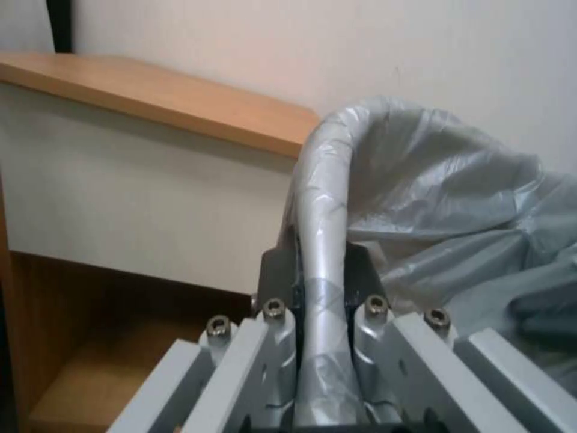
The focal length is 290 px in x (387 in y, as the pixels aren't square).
**Question:** Compute the depth of the trash can seen at column 324, row 199 in camera coordinates. Measure in centimeters.
**Answer:** 12.0 cm

**Question:** Compute the depth of the spot at pixel column 415, row 373 in camera coordinates. Measure in centimeters.
**Answer:** 7.7 cm

**Question:** Compute the depth of the spot at pixel column 31, row 38 in camera coordinates. Measure in centimeters.
**Answer:** 47.6 cm

**Question:** Compute the depth of the spot at pixel column 553, row 153 in camera coordinates. Measure in centimeters.
**Answer:** 73.7 cm

**Question:** Compute the depth of the spot at pixel column 359, row 358 in camera coordinates. Measure in centimeters.
**Answer:** 9.7 cm

**Question:** Compute the depth of the spot at pixel column 180, row 152 in camera coordinates. Measure in centimeters.
**Answer:** 32.1 cm

